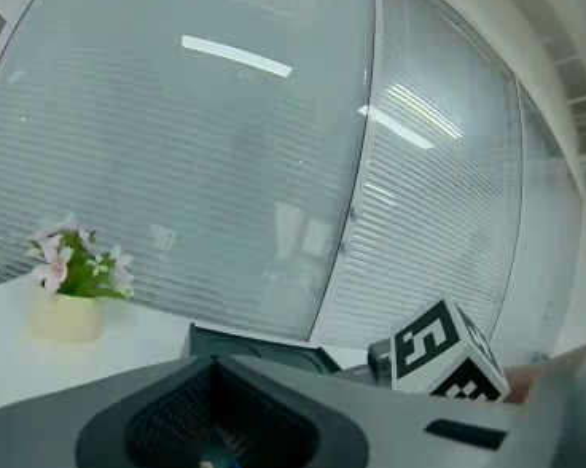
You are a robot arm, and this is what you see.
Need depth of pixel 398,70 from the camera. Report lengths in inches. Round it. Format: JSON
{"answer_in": 30}
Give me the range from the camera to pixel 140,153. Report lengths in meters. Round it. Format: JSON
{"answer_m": 0.47}
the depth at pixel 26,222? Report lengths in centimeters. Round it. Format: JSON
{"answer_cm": 36}
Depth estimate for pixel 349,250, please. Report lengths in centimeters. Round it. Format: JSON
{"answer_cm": 69}
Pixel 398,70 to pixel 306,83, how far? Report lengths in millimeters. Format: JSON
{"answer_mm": 396}
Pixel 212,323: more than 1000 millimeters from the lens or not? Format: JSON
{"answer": false}
